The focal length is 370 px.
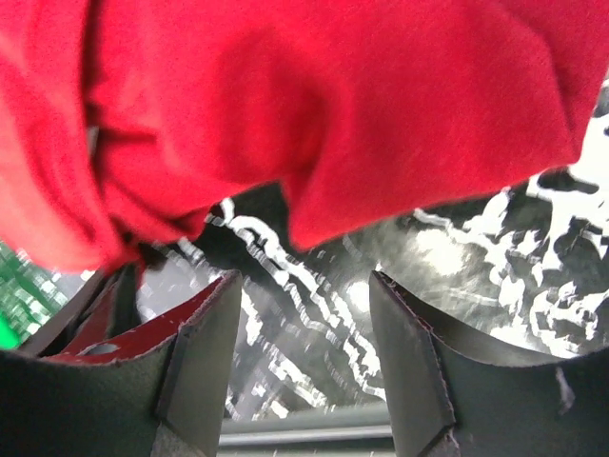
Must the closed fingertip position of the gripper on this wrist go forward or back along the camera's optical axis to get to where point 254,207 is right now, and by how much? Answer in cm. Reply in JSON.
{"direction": "forward", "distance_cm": 4.2}

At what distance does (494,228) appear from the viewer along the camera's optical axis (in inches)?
5.60

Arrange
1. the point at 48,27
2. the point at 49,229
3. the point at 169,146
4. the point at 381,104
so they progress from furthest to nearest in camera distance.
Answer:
the point at 49,229 > the point at 48,27 > the point at 169,146 > the point at 381,104

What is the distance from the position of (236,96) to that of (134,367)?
80 millimetres

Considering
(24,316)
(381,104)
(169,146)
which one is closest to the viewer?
(381,104)

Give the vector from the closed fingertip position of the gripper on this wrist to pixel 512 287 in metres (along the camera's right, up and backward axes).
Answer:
(0.085, -0.003, -0.002)

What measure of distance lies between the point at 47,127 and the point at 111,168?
36 mm

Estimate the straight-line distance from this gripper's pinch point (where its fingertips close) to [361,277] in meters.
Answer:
0.04

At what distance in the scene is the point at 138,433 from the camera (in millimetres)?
64

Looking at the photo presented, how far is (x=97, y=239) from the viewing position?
216 millimetres

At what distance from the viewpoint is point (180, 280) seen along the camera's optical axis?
25.4 cm

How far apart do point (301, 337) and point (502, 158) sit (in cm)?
16.2

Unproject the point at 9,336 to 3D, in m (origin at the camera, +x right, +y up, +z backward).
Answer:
(-0.385, -0.134, -0.474)

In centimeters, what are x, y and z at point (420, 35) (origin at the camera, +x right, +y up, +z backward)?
(2.8, 5.0, -9.4)

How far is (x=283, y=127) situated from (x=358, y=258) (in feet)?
0.27

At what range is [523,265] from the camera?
5.69 inches

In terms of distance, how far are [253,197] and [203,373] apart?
0.347 feet

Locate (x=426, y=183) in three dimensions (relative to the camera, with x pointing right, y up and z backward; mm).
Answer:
(35, 15, -111)

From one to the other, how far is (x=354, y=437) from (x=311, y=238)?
0.19 meters

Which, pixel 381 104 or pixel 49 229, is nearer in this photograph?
pixel 381 104

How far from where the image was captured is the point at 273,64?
4.06 inches

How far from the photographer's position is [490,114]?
0.10 m

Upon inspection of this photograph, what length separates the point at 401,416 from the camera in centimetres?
10.4

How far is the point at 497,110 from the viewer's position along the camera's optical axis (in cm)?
9.9

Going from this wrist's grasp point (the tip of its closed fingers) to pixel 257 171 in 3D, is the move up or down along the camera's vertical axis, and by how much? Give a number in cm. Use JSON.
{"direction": "up", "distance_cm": 4.0}

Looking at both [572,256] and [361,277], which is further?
[361,277]

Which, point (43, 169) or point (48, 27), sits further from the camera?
point (43, 169)
